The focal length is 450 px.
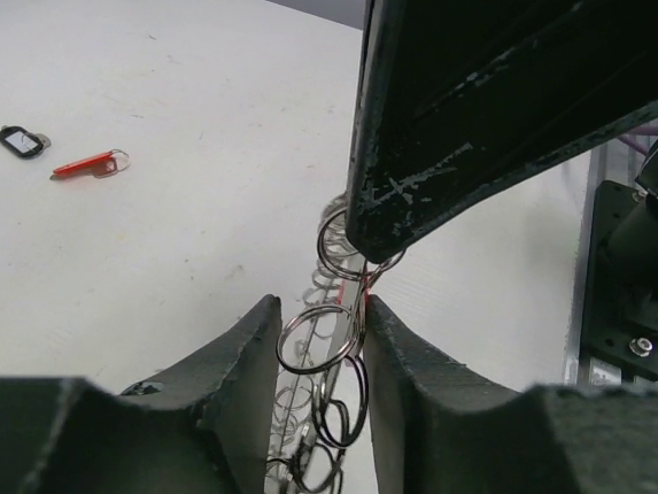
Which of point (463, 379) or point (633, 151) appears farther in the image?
point (633, 151)

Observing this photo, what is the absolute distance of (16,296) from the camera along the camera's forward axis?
0.967ft

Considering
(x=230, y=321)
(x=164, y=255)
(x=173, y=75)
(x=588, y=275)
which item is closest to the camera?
(x=230, y=321)

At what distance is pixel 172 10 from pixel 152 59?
0.116 meters

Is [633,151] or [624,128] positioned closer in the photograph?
[624,128]

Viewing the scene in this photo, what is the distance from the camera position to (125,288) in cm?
30.8

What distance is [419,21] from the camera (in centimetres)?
7.9

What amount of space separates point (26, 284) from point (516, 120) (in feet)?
1.072

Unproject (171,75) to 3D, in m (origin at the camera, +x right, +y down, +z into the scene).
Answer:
(-0.166, -0.181, 0.471)

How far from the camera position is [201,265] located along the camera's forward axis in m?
0.327

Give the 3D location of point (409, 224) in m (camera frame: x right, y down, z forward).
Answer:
(0.019, -0.005, 0.105)

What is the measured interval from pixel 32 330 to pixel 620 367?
397 millimetres

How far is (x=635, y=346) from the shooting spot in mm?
317

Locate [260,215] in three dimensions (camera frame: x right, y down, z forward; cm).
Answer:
(-5.6, -2.5, 36.4)

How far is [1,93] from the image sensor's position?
0.422 meters

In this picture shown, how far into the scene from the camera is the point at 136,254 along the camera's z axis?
1.073 feet

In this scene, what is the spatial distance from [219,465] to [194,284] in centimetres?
26.8

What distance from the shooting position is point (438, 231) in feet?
1.230

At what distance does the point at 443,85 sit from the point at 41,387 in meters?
0.080

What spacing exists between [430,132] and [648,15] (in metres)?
0.040

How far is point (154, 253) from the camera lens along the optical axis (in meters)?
0.329

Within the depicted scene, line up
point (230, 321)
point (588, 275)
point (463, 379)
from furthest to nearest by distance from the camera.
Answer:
point (588, 275) → point (230, 321) → point (463, 379)

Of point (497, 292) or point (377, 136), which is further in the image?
point (497, 292)
